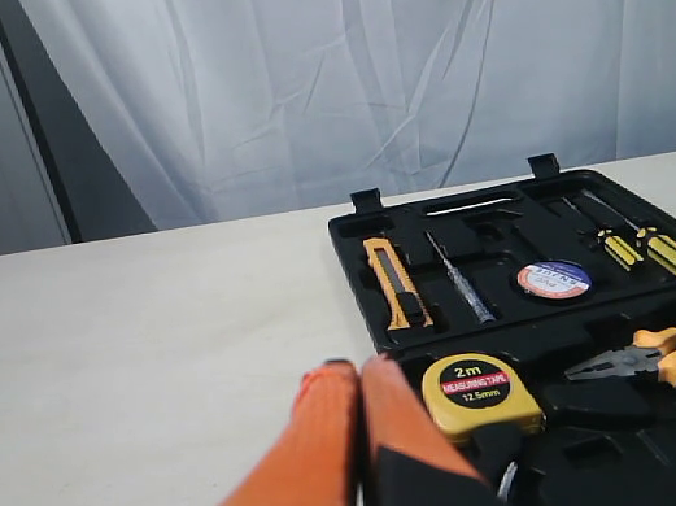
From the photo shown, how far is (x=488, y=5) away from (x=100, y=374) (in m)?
0.499

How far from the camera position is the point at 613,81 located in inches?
27.17

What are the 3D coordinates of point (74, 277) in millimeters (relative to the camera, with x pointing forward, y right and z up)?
(637, -258, -23)

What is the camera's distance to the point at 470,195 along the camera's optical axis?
1.866 ft

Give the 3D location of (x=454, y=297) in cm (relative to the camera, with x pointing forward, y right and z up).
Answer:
(43.7, 8.0, -3.1)

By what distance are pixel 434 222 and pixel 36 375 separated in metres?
0.333

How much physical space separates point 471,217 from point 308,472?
18.74 inches

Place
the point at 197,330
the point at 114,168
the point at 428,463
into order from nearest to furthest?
the point at 428,463, the point at 197,330, the point at 114,168

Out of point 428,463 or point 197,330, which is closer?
point 428,463

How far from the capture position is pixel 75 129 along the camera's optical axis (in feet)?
2.302

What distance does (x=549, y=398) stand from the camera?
0.325 m

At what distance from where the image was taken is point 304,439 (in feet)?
0.288

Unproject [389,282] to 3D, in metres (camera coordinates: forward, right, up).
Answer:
(0.457, 0.037, -0.021)

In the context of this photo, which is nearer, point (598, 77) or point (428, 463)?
point (428, 463)

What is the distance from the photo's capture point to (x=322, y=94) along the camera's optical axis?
67.4cm

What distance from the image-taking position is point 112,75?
65.3 cm

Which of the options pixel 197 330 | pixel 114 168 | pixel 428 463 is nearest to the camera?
pixel 428 463

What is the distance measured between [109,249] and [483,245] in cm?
40.5

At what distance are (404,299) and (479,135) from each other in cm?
34.2

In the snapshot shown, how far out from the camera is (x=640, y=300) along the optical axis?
396mm

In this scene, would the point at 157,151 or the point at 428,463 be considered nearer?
the point at 428,463

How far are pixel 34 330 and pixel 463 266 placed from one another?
0.366m

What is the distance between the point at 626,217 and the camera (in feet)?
1.659
